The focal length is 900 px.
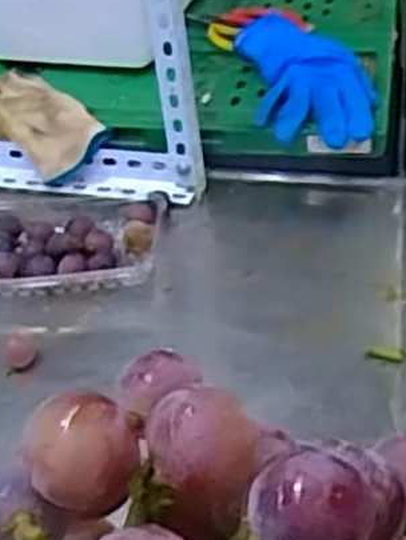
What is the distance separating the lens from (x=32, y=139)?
0.840 m

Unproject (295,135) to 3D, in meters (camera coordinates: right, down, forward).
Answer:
(0.083, -0.121, 0.802)

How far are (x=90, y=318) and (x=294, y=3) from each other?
0.511 meters

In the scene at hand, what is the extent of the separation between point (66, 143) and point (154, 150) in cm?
8.2

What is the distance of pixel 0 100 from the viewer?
86.5 cm

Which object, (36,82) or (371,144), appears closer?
(371,144)

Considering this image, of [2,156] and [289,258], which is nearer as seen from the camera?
[289,258]

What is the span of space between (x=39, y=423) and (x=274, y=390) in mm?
444

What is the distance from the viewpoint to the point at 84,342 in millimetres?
695

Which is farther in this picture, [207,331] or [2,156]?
[2,156]

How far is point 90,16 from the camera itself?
0.881 metres

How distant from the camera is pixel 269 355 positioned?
0.666 metres

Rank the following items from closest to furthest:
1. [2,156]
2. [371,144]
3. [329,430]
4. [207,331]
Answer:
[329,430] < [207,331] < [371,144] < [2,156]

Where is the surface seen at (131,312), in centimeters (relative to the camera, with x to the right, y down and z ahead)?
(-5.7, 3.4, 72.2)

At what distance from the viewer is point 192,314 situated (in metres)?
0.716

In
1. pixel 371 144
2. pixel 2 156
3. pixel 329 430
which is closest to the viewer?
pixel 329 430

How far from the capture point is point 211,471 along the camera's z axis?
0.669 feet

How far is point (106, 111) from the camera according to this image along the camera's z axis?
867 mm

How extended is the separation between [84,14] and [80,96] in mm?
87

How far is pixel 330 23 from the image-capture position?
3.138 ft

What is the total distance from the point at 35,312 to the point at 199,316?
132mm

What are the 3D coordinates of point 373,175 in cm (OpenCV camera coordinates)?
(15.3, -8.6, 81.0)

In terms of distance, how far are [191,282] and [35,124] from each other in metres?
0.238
